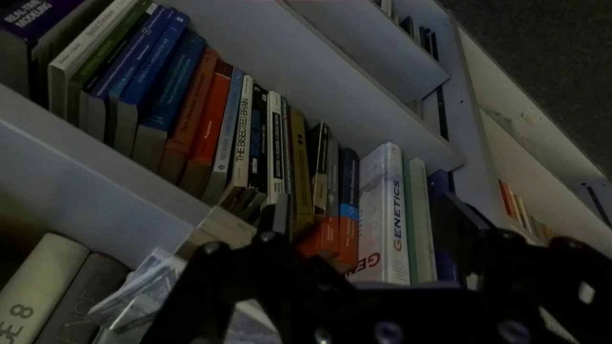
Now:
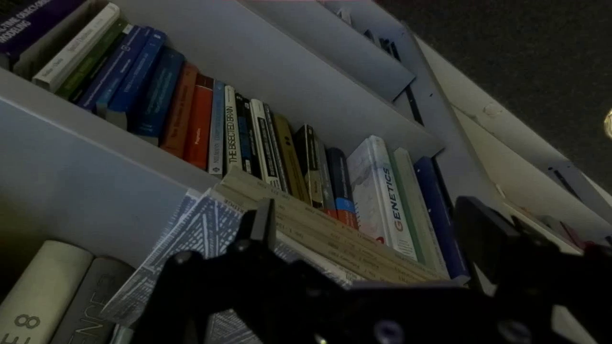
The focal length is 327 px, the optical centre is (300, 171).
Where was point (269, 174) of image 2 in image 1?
[275, 175]
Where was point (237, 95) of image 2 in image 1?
[255, 86]
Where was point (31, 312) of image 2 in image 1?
[26, 303]
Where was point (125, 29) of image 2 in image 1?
[149, 9]
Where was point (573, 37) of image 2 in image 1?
out of view
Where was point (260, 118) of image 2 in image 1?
[275, 113]
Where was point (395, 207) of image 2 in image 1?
[397, 224]
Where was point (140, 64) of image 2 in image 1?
[158, 51]
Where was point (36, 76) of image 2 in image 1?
[52, 63]
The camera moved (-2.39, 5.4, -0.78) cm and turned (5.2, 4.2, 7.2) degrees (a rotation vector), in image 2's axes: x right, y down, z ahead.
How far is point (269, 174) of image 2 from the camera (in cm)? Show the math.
Match in image 1: (275, 175)
Lens distortion: small
With the camera's turn undone = (275, 175) rotated by (-5.2, -4.2, -7.2) degrees = (253, 210)
Disparity in y = 210 - 174 = 36 px
Pixels from centre = 210 - 171 = 39 px
Depth = (focal length * move down - pixels from centre * move ahead) / disparity = (327 * 5.4 - 39 * (-0.78)) / 36 = (1765.8 - (-30.42)) / 36 = 1796.22 / 36 = 49.9 cm
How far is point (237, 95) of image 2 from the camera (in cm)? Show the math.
Match in image 1: (255, 86)
Lens distortion: small
With the camera's turn undone = (255, 86) rotated by (-5.2, -4.2, -7.2) degrees = (223, 124)
Disparity in y = 124 - 95 = 29 px
Pixels from centre = 124 - 171 = -47 px
Depth = (focal length * move down - pixels from centre * move ahead) / disparity = (327 * 5.4 - (-47) * (-0.78)) / 29 = (1765.8 - 36.66) / 29 = 1729.14 / 29 = 59.6 cm
